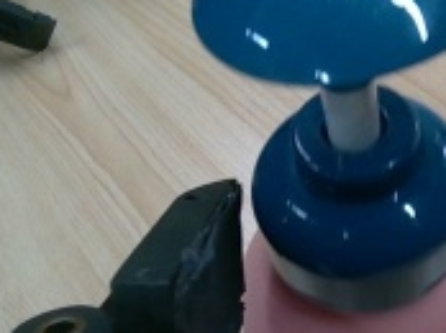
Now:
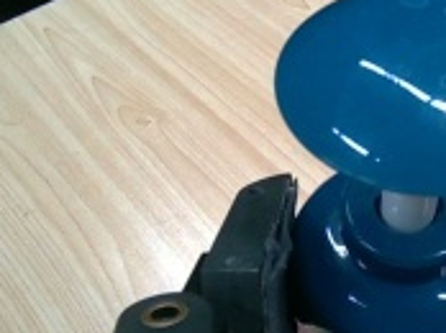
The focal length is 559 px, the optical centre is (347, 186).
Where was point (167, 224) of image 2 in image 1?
out of view
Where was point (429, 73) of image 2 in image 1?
moved
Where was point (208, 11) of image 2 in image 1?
out of view
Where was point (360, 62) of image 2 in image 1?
moved
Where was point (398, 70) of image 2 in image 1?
moved
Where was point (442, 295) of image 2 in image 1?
moved
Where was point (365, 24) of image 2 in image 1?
on the gripper
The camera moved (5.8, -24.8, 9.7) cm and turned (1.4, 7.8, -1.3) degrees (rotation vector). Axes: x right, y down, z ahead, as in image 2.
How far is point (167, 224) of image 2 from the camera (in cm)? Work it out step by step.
Same point in image 1: out of view, so can't triangulate
Depth ≈ 32.3 cm
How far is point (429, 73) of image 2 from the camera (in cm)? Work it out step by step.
Same point in image 1: it moved, so can't triangulate
Depth ≈ 6.0 cm
